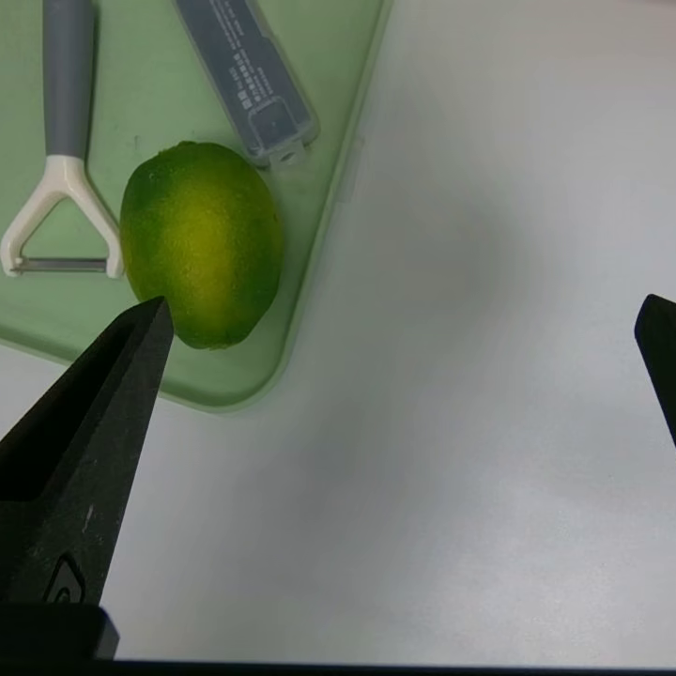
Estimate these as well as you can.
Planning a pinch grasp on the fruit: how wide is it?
~6.3 centimetres

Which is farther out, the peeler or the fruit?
the peeler

